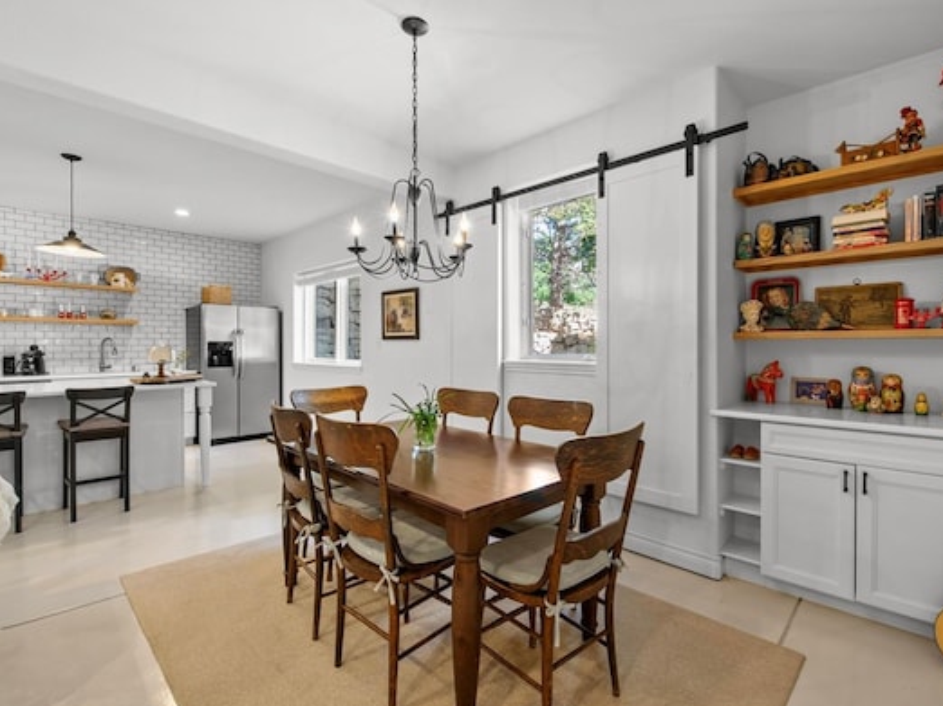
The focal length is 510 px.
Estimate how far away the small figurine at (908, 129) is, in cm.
241.6
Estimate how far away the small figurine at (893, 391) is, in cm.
254.3
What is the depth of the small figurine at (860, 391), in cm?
264.3
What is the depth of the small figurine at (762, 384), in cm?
295.3
